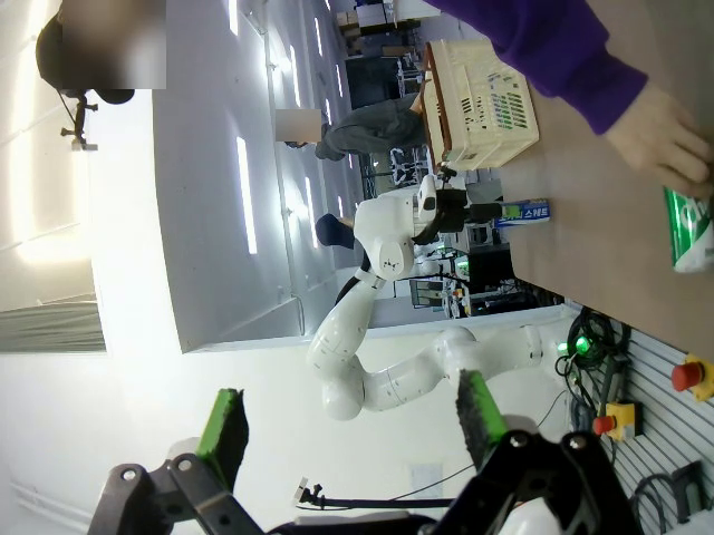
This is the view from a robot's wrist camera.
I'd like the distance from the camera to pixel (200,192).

Around 8.1 feet

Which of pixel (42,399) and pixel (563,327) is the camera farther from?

Pixel (42,399)

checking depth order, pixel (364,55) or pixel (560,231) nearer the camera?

Pixel (560,231)

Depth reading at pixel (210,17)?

Around 8.5 feet

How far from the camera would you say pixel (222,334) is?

Around 8.3 feet

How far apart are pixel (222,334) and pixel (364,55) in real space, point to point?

Around 16.5 feet

